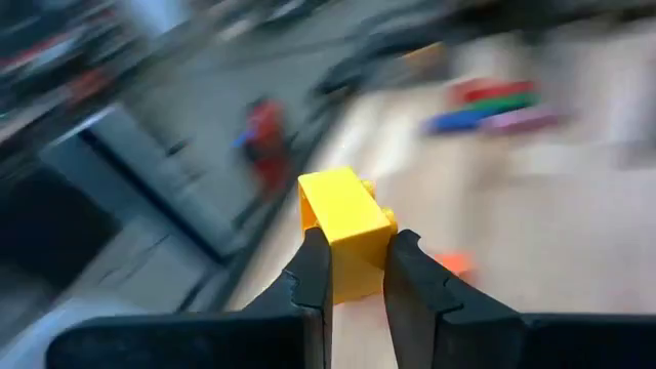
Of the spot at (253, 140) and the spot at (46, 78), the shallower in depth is the spot at (253, 140).
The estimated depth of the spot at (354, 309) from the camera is 31.3 centimetres.
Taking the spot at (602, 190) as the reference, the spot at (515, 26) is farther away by 23.6 centimetres.
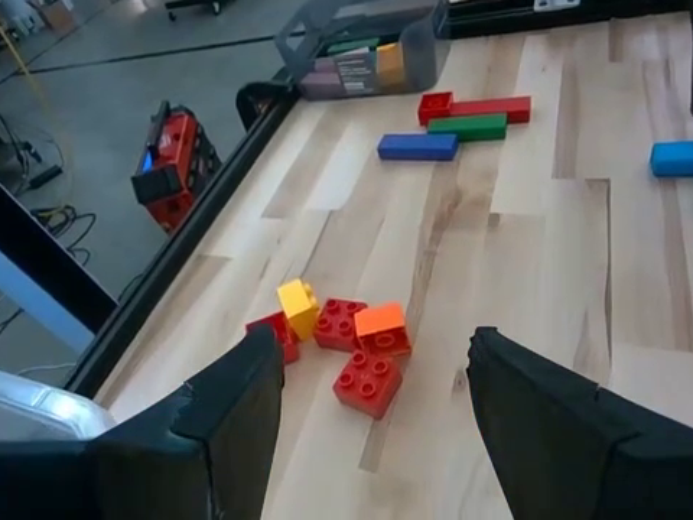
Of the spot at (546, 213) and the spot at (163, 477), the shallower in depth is the spot at (163, 477).
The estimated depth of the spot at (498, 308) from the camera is 32.6 centimetres.
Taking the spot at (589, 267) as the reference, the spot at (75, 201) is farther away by 205.1 centimetres.
